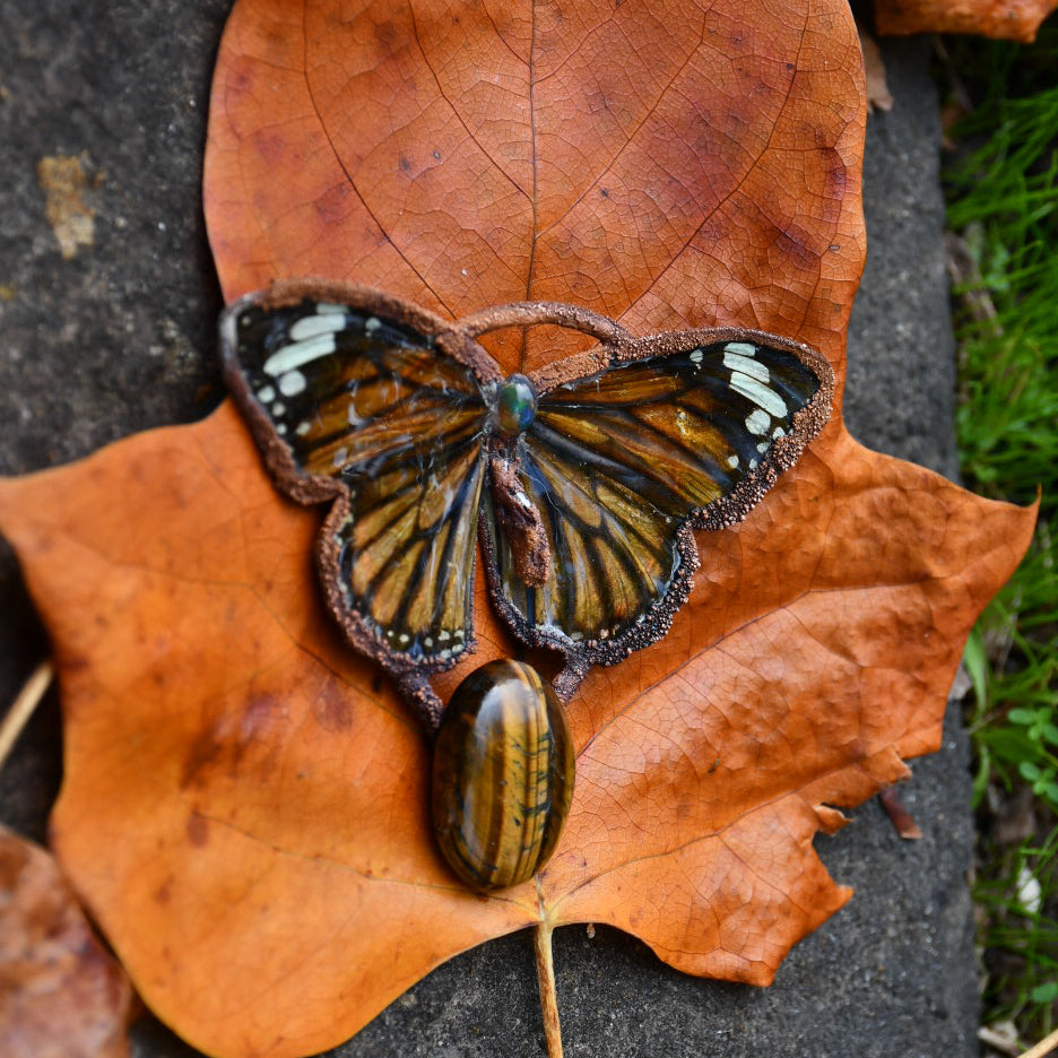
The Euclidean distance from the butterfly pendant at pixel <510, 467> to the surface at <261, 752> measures 5.3 cm.
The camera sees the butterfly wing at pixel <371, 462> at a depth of 22.1 cm.
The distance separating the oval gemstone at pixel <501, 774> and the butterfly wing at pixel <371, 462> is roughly 4.6 cm.
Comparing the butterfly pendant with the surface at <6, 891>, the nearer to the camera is the surface at <6, 891>.
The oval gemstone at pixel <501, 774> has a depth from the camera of 22.5 cm.
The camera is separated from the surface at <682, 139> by 24.5 cm.
